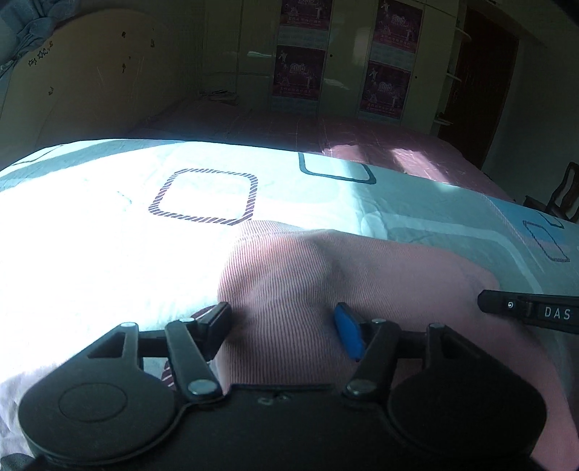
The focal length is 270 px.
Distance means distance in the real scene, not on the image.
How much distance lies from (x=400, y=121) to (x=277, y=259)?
2.494m

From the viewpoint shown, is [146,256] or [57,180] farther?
[57,180]

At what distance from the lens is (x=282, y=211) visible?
0.901ft

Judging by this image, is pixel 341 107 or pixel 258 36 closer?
pixel 258 36

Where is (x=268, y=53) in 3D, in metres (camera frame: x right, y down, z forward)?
(-0.123, -1.578, 1.794)

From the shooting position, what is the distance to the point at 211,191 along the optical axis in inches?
11.35

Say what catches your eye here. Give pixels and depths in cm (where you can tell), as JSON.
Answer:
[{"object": "pink ribbed knit garment", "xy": [326, 275], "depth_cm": 15.6}, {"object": "patterned bedspread", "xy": [109, 225], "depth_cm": 22.4}, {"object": "wooden chair", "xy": [565, 192]}]

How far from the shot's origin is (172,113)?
50.79 inches

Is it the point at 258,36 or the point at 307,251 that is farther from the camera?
the point at 258,36

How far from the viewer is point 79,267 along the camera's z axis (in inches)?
7.06

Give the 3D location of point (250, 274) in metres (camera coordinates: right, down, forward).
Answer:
(-0.019, 0.015, 0.150)

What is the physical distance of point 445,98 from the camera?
87.68 inches

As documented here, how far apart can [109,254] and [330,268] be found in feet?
0.599

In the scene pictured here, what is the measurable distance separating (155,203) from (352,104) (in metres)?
2.259

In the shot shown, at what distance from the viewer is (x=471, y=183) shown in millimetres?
1014

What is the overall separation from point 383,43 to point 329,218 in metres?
2.287

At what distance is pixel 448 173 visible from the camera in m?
1.059

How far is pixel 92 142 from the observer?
37.2 cm
